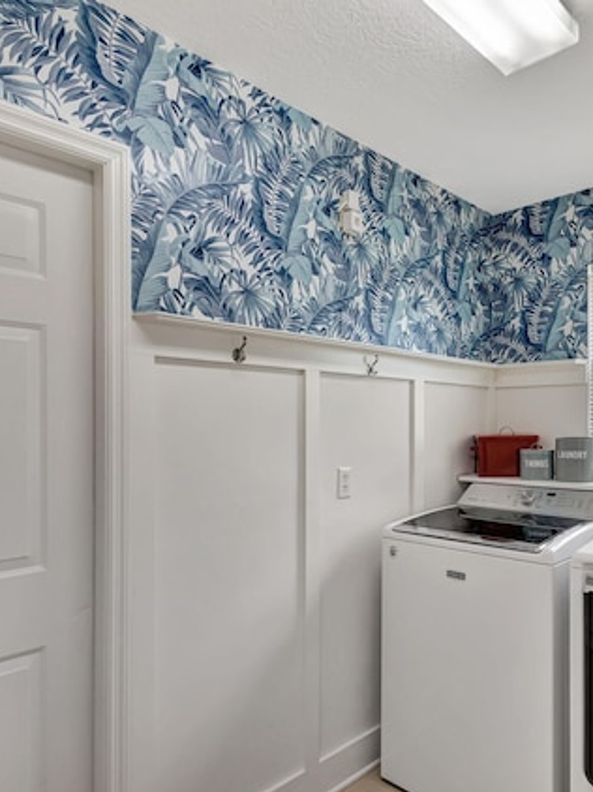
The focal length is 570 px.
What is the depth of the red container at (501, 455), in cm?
273.6
